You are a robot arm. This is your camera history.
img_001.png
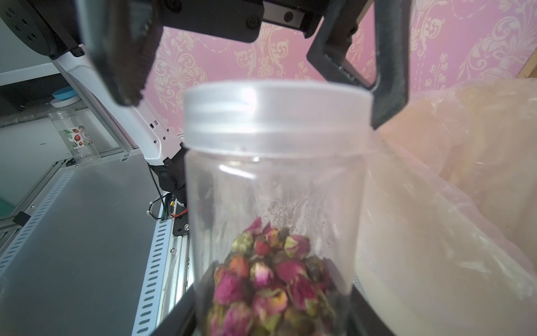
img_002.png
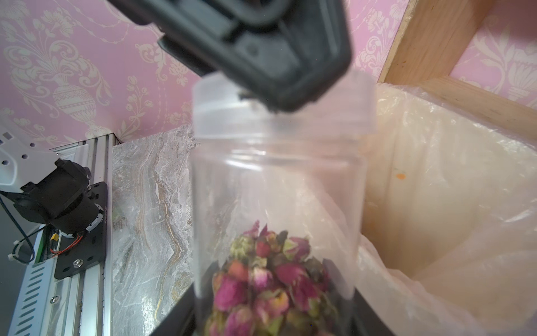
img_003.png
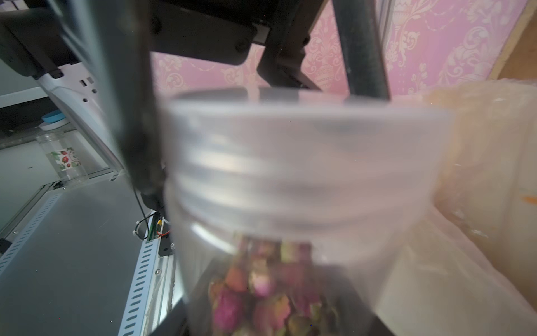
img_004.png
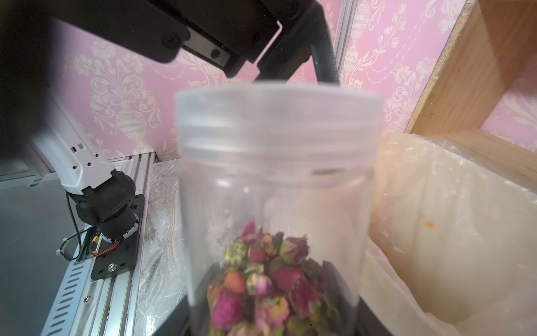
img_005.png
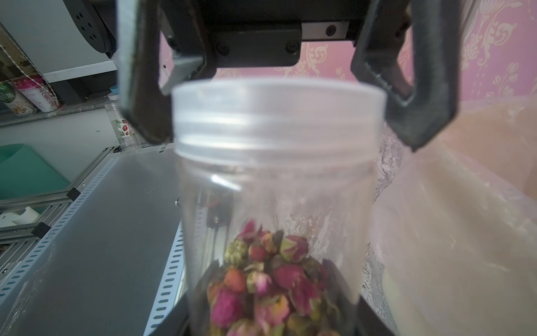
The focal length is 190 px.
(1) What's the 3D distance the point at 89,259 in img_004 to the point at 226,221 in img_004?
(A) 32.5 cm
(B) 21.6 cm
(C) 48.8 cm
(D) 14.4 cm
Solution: (C) 48.8 cm
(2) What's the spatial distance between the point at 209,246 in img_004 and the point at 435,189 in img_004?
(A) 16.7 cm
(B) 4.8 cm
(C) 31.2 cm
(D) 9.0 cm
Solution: (C) 31.2 cm
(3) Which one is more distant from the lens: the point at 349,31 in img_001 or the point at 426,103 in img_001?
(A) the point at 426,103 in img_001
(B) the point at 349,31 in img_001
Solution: (A) the point at 426,103 in img_001
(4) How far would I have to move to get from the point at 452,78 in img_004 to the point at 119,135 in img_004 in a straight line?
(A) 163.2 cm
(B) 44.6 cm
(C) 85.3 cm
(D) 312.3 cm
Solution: (C) 85.3 cm
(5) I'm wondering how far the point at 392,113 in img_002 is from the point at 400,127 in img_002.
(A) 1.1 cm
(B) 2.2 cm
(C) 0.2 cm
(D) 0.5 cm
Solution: (B) 2.2 cm
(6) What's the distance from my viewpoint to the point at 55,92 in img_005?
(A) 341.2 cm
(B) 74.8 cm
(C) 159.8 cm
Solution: (B) 74.8 cm
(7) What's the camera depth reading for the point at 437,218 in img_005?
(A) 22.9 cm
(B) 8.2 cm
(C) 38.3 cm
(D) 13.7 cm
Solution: (D) 13.7 cm
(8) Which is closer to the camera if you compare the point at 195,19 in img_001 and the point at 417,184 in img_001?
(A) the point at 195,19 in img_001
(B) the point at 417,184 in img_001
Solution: (A) the point at 195,19 in img_001
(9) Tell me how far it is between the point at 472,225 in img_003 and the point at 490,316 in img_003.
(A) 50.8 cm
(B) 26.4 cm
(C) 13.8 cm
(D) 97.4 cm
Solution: (B) 26.4 cm
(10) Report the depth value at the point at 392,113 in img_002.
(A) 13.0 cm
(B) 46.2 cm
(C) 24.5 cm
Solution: (C) 24.5 cm
